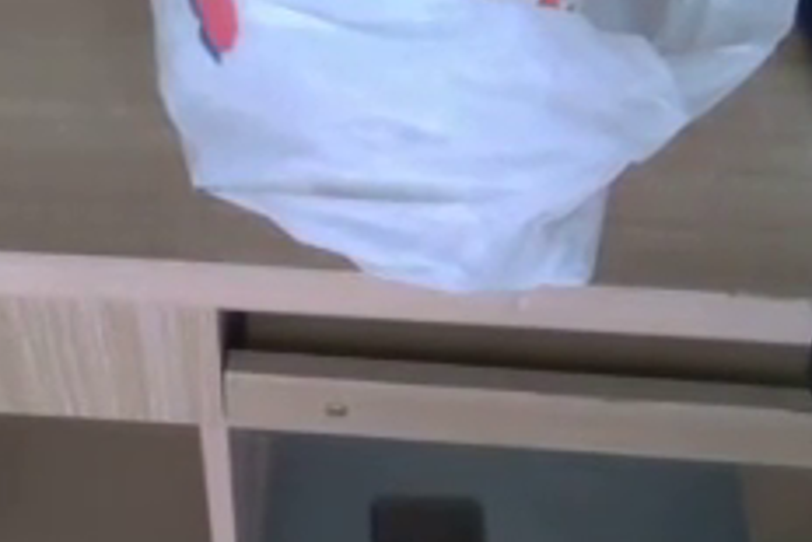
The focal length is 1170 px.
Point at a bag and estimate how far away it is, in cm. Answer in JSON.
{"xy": [418, 117], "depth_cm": 40.6}
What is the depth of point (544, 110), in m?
0.410
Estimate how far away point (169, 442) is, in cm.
110.1
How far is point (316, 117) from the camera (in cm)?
41.2
